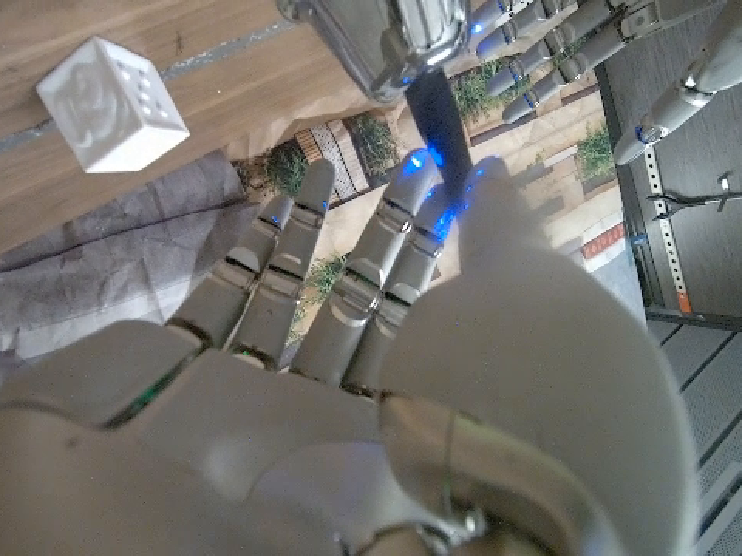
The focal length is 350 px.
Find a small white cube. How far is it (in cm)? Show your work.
Pixel: (104, 94)
Opposite edges: (64, 135), (160, 77)
Size in pixels = sqrt((160 - 64)^2 + (135 - 77)^2) = 112 px
Actual size ≈ 7.1 cm
Depth = focal length * actual size / size in pixels = 350 * 7.1 / 112 = 22.2 cm
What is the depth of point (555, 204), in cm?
73.2
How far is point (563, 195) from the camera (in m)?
0.738
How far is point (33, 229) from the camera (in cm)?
42.3
